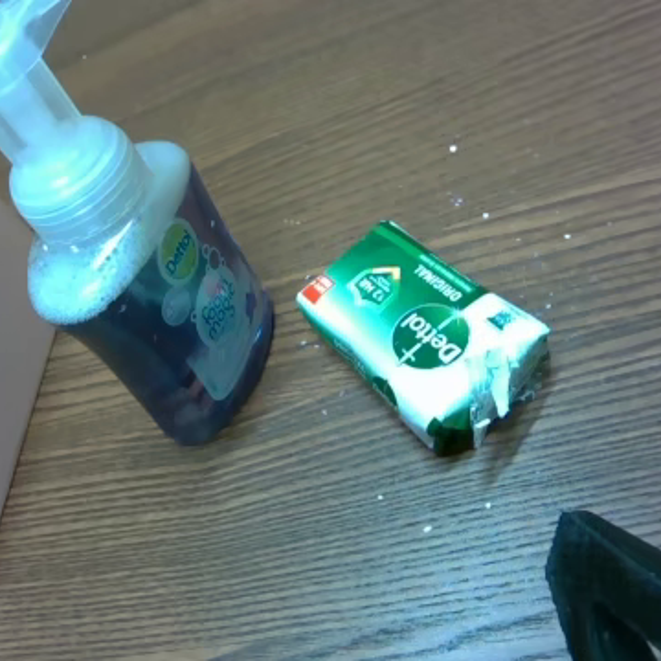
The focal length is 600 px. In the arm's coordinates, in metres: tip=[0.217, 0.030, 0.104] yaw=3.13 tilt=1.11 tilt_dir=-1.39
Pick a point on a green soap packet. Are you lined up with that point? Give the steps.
Green soap packet: pixel (421, 331)
Spot straight below the gripper: (390, 656)
Gap right in the picture ≈ 0.028 m
Gap up in the picture ≈ 0.099 m
Picture right, in the arm's axes = (cos(yaw), sin(yaw)) = (cos(3.13), sin(3.13)) = (-1.000, 0.012)
Picture up, in the arm's axes = (-sin(yaw), cos(yaw)) = (-0.012, -1.000)
Move = gap right × picture right + gap up × picture up = 0.028 × (-1.000, 0.012) + 0.099 × (-0.012, -1.000) = (-0.029, -0.099) m
New position = tip + move = (0.217, 0.030) + (-0.029, -0.099) = (0.188, -0.069) m
Distance to move = √((-0.029)² + (-0.099)²) = 0.103 m
Lined up (within 0.02 m)? 0.103 ≥ 0.02, so no
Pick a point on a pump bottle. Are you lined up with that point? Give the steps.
Pump bottle: pixel (171, 314)
Spot straight below the gripper: (390, 656)
Gap right in the picture ≈ -0.053 m
Gap up in the picture ≈ 0.099 m
Picture right, in the arm's axes = (cos(yaw), sin(yaw)) = (cos(3.13), sin(3.13)) = (-1.000, 0.012)
Picture up, in the arm's axes = (-sin(yaw), cos(yaw)) = (-0.012, -1.000)
Move = gap right × picture right + gap up × picture up = -0.053 × (-1.000, 0.012) + 0.099 × (-0.012, -1.000) = (0.052, -0.100) m
New position = tip + move = (0.217, 0.030) + (0.052, -0.100) = (0.269, -0.070) m
Distance to move = √(0.052² + (-0.100)²) = 0.113 m
Lined up (within 0.02 m)? 0.113 ≥ 0.02, so no
